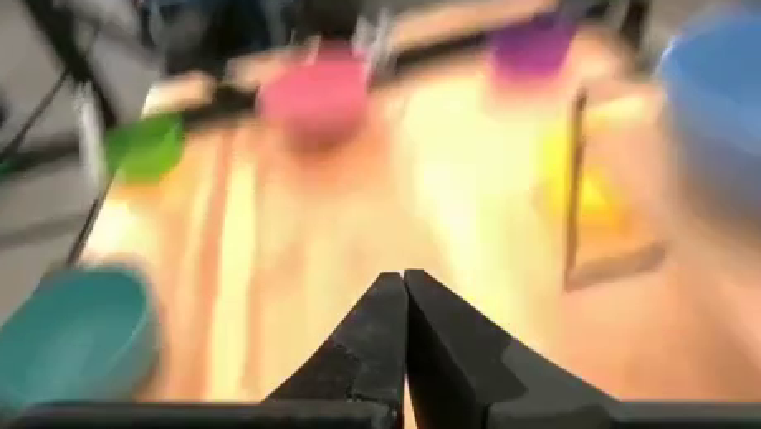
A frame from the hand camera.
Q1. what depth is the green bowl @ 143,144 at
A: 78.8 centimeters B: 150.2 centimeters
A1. A: 78.8 centimeters

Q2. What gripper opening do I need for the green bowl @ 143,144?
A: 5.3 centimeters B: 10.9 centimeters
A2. B: 10.9 centimeters

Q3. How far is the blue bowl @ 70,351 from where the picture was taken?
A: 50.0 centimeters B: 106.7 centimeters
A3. A: 50.0 centimeters

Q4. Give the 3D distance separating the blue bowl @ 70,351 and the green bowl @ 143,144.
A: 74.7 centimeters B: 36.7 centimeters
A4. B: 36.7 centimeters

